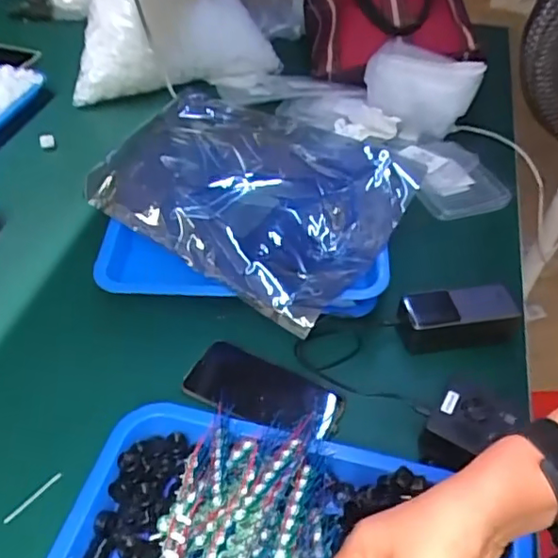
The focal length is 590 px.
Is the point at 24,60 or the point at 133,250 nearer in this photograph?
the point at 133,250

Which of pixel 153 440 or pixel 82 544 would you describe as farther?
pixel 153 440

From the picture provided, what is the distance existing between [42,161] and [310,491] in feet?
2.07

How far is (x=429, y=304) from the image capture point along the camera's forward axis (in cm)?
67.5

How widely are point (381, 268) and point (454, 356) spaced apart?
129 millimetres

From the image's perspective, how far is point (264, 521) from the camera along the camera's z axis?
1.574 ft

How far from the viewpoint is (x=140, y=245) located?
0.67m

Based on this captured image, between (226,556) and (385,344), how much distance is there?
1.014 feet

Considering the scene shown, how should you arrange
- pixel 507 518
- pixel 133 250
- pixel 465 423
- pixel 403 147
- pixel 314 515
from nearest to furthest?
pixel 507 518 → pixel 314 515 → pixel 465 423 → pixel 133 250 → pixel 403 147

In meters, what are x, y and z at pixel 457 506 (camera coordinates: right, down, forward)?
(0.107, 0.137, 0.355)

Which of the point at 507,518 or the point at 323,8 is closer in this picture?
the point at 507,518

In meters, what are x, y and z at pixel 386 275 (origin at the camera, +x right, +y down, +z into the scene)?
(0.119, -0.004, 0.649)

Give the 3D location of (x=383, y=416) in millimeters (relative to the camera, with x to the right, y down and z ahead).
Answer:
(106, 140, 603)

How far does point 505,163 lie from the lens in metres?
1.02

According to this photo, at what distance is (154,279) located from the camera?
64.5cm

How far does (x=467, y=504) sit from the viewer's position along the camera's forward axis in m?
0.35

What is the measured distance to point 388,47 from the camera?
0.88 meters

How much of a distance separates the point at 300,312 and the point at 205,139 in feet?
0.93

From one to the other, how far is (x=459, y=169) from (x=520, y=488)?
2.000 ft

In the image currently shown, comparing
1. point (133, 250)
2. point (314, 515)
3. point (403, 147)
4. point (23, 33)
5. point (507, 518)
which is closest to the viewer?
point (507, 518)

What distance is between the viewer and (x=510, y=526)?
1.172 feet

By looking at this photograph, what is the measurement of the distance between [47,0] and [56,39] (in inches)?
2.48

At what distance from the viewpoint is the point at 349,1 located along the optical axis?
847 millimetres
